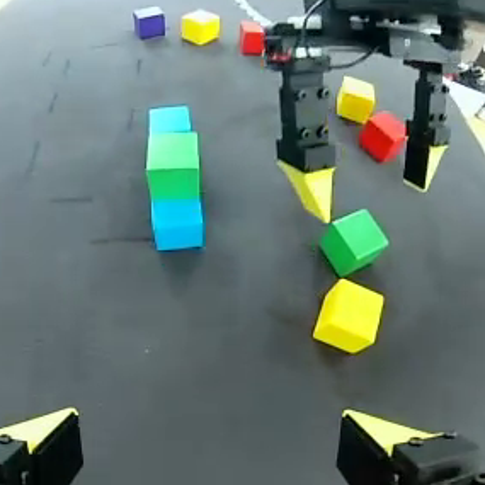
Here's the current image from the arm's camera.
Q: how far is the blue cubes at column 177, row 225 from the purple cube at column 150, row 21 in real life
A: approx 11.5 in
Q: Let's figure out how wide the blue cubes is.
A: roughly 1.2 in
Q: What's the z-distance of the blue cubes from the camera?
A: The depth is 8.4 in.
